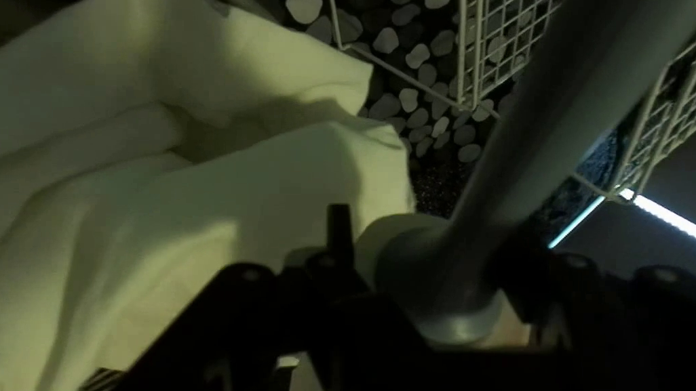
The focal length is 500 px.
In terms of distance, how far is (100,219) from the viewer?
18.7 centimetres

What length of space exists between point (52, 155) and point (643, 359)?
0.212 metres

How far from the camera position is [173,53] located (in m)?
0.238

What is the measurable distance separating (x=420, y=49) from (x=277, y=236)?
1.841ft

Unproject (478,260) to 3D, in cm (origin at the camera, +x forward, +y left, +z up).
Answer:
(14.3, -3.7, -1.8)

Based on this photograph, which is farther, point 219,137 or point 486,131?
point 486,131

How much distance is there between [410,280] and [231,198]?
3.46 inches

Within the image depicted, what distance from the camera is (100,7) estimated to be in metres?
0.213

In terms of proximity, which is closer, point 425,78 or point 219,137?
point 219,137

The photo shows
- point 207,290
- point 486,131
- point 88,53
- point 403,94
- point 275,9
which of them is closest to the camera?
point 207,290

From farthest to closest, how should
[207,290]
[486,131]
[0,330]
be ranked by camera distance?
[486,131] → [0,330] → [207,290]

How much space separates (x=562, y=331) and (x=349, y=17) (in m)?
0.562

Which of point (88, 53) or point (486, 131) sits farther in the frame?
point (486, 131)

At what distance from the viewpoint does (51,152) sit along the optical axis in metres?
0.202

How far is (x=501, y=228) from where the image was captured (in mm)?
133

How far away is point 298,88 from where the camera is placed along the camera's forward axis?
0.267 m

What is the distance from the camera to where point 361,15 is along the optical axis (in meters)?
0.611

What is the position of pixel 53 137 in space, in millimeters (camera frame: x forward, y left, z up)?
(207, 126, 25)

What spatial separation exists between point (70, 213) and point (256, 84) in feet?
0.357

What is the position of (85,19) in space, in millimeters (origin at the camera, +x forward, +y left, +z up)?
(211, 115, 77)

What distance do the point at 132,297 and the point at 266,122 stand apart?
0.401ft

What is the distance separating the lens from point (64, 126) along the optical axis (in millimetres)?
210

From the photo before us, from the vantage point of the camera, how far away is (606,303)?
103 mm
